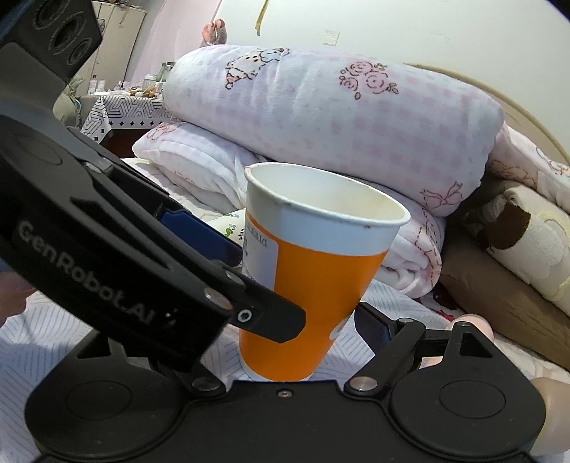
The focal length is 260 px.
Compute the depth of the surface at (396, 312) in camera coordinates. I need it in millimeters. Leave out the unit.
290

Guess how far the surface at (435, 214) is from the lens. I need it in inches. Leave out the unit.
14.4

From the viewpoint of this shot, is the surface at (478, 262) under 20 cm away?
no

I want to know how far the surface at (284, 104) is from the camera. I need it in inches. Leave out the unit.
13.6

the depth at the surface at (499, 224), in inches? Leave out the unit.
13.0

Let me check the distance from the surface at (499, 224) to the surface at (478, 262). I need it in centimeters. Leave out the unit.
7.6

